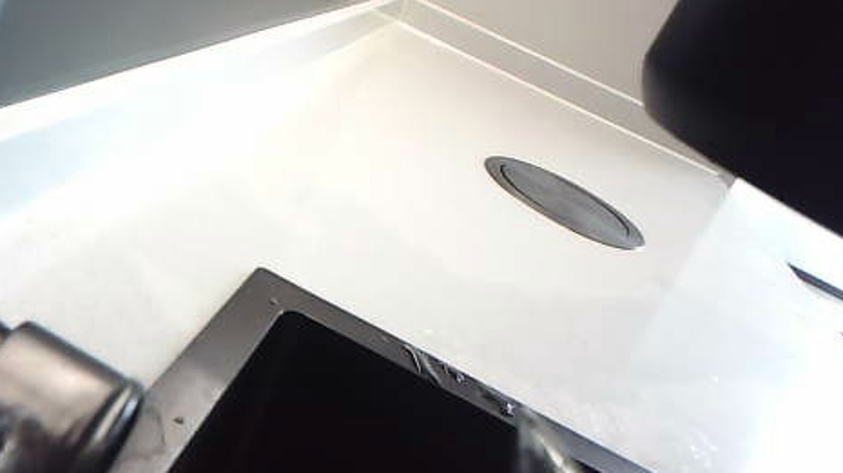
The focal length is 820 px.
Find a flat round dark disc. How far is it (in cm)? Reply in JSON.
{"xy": [562, 200], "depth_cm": 79.2}
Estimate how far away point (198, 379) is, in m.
0.33
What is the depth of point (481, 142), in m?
0.87
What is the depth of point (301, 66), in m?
0.83
